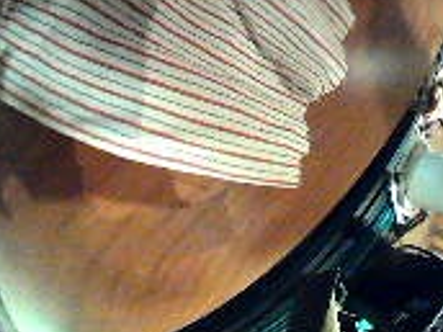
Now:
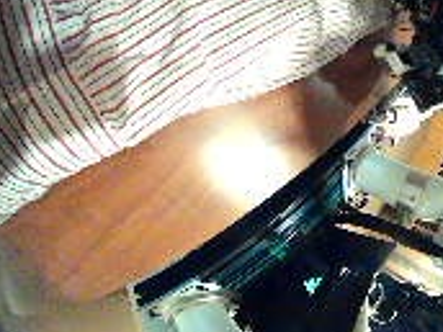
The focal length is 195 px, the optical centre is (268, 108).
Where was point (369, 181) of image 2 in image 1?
[426, 193]
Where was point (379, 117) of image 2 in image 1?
[425, 100]
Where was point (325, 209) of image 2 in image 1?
[374, 238]
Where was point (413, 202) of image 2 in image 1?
out of view
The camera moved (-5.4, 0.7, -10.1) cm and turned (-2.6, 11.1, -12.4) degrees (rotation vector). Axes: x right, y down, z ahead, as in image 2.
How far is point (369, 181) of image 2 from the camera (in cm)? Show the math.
In image 1: (426, 193)
Lens distortion: too large to triangulate
Estimated depth ≈ 37.8 cm
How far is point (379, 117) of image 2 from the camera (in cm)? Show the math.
In image 1: (425, 100)
Lens distortion: too large to triangulate
Estimated depth ≈ 77.4 cm
